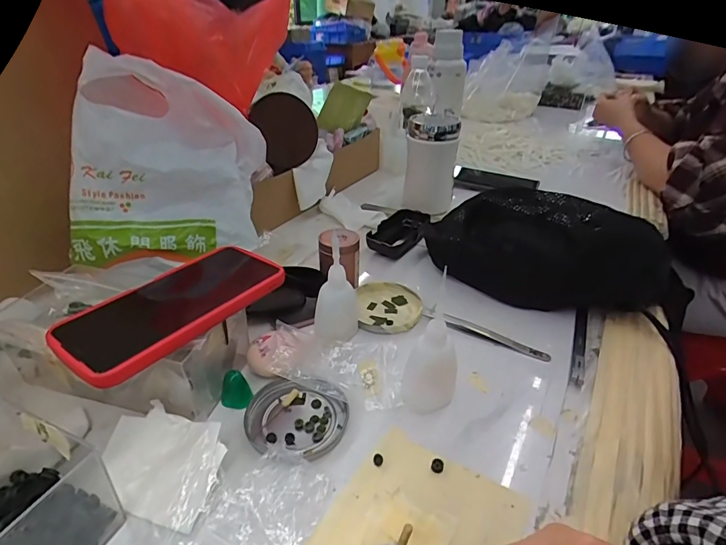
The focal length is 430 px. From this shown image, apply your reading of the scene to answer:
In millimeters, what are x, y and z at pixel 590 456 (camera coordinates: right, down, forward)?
(167, 135, 313)

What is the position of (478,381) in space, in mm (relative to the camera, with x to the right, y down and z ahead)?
(102, 97, 379)

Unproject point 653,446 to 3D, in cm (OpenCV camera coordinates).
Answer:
(21.8, 13.0, 32.1)

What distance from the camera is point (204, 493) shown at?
27.2cm

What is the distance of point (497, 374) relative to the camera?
15.29 inches

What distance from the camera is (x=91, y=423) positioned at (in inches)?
13.22

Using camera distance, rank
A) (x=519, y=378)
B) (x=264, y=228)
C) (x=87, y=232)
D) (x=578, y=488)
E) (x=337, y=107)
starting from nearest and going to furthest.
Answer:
(x=578, y=488), (x=519, y=378), (x=87, y=232), (x=264, y=228), (x=337, y=107)

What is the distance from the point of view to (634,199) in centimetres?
73.4

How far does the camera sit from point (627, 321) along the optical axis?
43.4 cm

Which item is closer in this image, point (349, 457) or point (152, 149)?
point (349, 457)

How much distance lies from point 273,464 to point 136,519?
8.9cm

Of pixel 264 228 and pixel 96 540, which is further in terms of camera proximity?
pixel 264 228

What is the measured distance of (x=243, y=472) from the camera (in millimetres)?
292

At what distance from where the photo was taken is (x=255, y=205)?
595mm

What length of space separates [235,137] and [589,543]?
48.8 centimetres

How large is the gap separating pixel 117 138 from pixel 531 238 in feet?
1.449

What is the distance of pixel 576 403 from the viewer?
357mm

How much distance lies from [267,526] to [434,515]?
0.103 metres

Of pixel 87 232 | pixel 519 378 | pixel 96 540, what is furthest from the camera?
pixel 87 232

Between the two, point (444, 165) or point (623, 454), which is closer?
point (623, 454)

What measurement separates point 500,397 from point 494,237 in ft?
0.587

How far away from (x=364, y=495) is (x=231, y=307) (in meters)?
0.166

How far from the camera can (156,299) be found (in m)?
0.595
